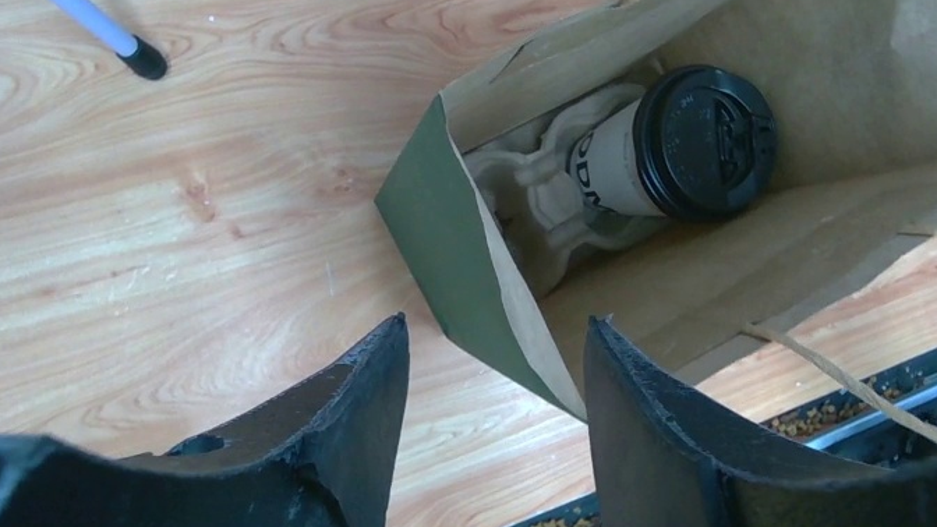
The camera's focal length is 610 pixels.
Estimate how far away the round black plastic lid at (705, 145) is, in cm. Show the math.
Physical size: about 8.5 cm
Opposite edges: (705, 66), (705, 219)
Size in pixels = 219 - 66 = 153 px
Depth = focal length * physical size / size in pixels = 610 * 8.5 / 153 = 33.9 cm
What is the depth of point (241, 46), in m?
0.394
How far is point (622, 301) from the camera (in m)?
0.299
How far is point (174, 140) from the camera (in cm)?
38.3
